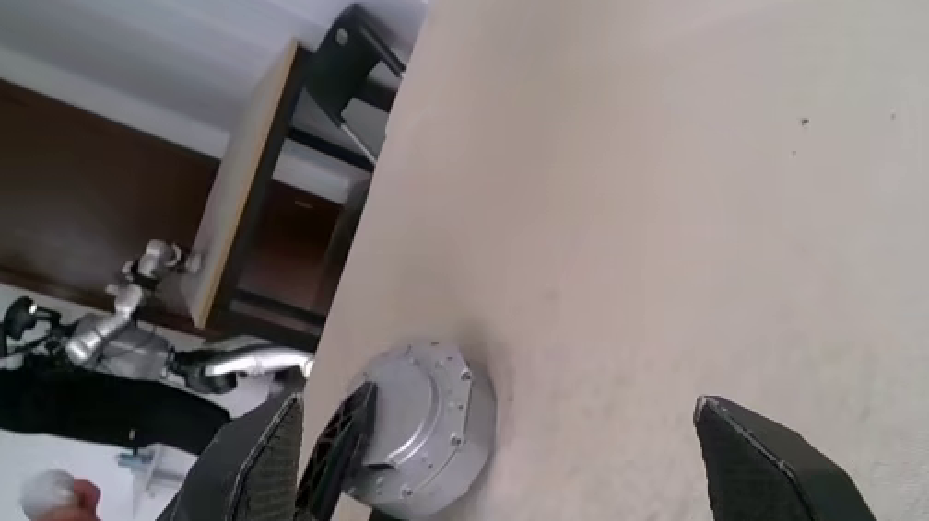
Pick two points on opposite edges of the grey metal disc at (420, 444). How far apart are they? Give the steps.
Real span ≈ 9.0 cm
Edge pixels: (416, 517), (426, 342)
Span in pixels = sqrt((426 - 416)^2 + (517 - 342)^2) = 175 px
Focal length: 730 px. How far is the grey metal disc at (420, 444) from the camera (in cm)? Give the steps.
Depth = focal length * real span / span in pixels = 730 * 9.0 / 175 = 37.5 cm
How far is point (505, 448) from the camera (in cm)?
34.6
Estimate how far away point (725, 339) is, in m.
0.242
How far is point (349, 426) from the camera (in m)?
0.367
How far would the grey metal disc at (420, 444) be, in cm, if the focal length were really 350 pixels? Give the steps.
Depth = focal length * real span / span in pixels = 350 * 9.0 / 175 = 18.0 cm
